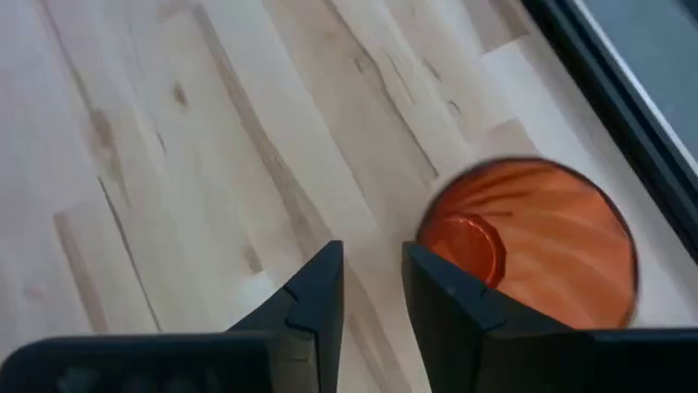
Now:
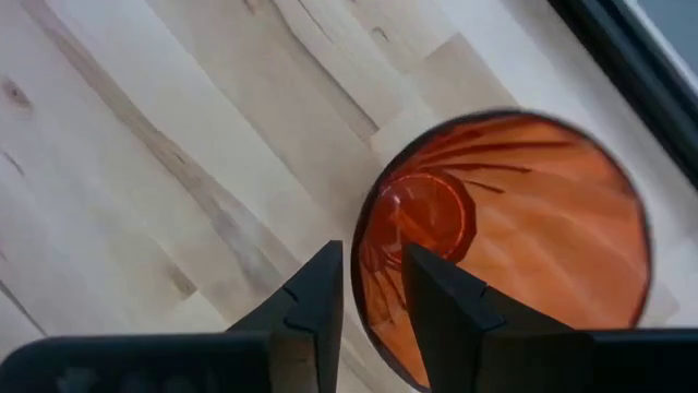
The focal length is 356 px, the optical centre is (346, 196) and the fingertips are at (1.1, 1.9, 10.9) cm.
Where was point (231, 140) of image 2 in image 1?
[321, 158]
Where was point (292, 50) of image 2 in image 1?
[387, 109]
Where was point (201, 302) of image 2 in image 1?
[264, 280]
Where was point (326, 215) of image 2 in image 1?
[381, 232]
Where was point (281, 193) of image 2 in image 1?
[349, 206]
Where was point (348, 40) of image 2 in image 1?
[428, 107]
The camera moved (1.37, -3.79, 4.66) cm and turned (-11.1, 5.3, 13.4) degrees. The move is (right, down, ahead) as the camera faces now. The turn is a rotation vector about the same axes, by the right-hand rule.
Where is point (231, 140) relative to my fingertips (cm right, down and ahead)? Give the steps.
Match in image 1: (321, 158)
Lens distortion: small
Corrected for the turn = (321, 158) rotated by (11.1, -5.3, -13.4) degrees = (269, 97)
Shift in y = 97 - 140 = -43 px
Pixels from centre = 97 - 196 = -99 px
Depth = (focal length · move down - pixels from centre · move ahead) / shift = (356 · (-3.79) - (-99) · 4.66) / (-43) = (-1349.24 - (-461.34)) / (-43) = -887.9 / (-43) = 20.6 cm
Right of the camera = (x - centre x) · depth / focal length = (231 - 346) · 20.6 / 356 = -6.7 cm
Down from the camera = (y - centre y) · depth / focal length = (140 - 196) · 20.6 / 356 = -3.2 cm
Offset = (right, down, depth) - fingertips = (-6.7, -3.2, 20.6) - (1.1, 1.9, 10.9) = (-7.8, -5.1, 9.7) cm
Between the fingers? no
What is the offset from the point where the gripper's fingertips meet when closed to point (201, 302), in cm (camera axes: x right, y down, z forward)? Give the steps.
Match in image 1: (264, 280)
Lens distortion: small
Corrected for the turn = (264, 280) rotated by (11.1, -5.3, -13.4) degrees = (246, 231)
Shift in y = 231 - 302 = -71 px
Pixels from centre = 231 - 196 = 35 px
Depth = (focal length · move down - pixels from centre · move ahead) / shift = (356 · (-3.79) - 35 · 4.66) / (-71) = (-1349.24 - 163.1) / (-71) = -1512.34 / (-71) = 21.3 cm
Right of the camera = (x - centre x) · depth / focal length = (201 - 346) · 21.3 / 356 = -8.7 cm
Down from the camera = (y - centre y) · depth / focal length = (302 - 196) · 21.3 / 356 = 6.3 cm
Offset = (right, down, depth) - fingertips = (-8.7, 6.3, 21.3) - (1.1, 1.9, 10.9) = (-9.8, 4.4, 10.4) cm
Between the fingers? no
